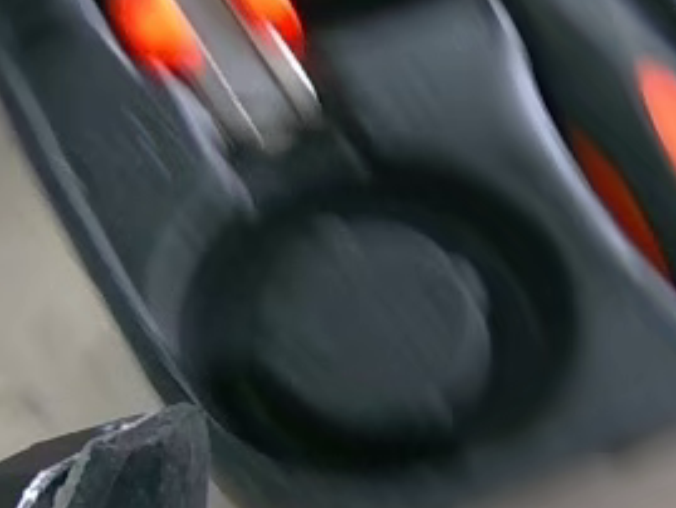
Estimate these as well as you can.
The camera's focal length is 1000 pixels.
point (260, 187) depth - 6 inches.
depth of point (385, 235) - 6 inches.
point (167, 199) z-depth - 6 inches.
point (184, 31) distance from lens - 7 inches.
direct distance point (167, 199)–point (355, 11) - 2 inches.
nearest to cam (point (355, 11)|point (436, 403)) - Point (436, 403).
lens-to-point (252, 252) distance - 6 inches.
